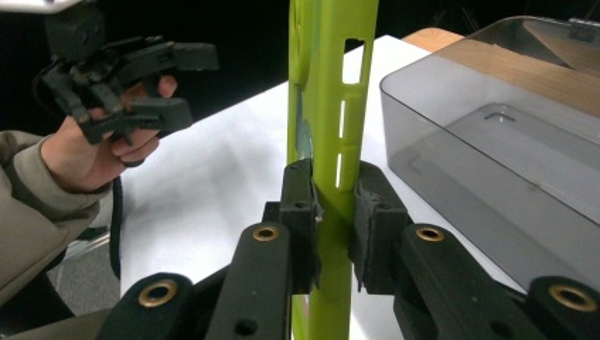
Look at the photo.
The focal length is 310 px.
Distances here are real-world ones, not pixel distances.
Point x=476, y=194 is how far from point x=408, y=257?
Answer: ~18.0 centimetres
checking depth order, point x=399, y=123 or the case at x=329, y=70 nearer the camera?
Answer: the case at x=329, y=70
Kindly provide the distance between point x=87, y=53 and the case at x=329, y=70.
Answer: ~25.9 centimetres
I need to know: is point x=595, y=208 nearer the camera than point x=408, y=257 is?
Answer: no
Compared with point x=476, y=194, is point x=87, y=53 farther from the camera?
Answer: yes
